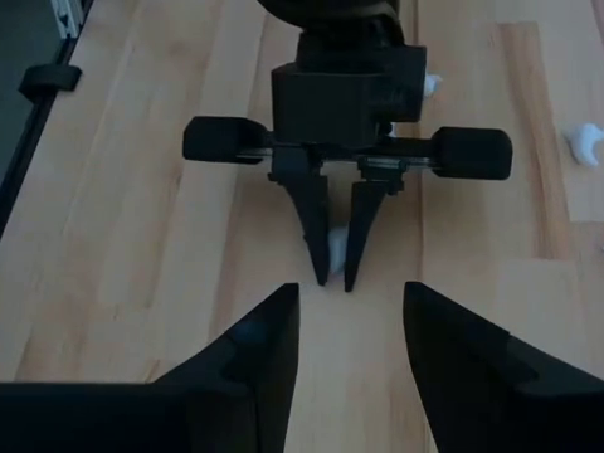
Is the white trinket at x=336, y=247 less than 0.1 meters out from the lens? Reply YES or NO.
NO.
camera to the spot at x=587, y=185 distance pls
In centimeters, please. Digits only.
26.7
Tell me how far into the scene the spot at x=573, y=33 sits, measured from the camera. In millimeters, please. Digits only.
315
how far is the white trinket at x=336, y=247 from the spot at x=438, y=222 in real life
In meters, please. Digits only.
0.071
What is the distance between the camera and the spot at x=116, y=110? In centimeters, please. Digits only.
36.7
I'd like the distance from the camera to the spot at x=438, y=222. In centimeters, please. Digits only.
27.5
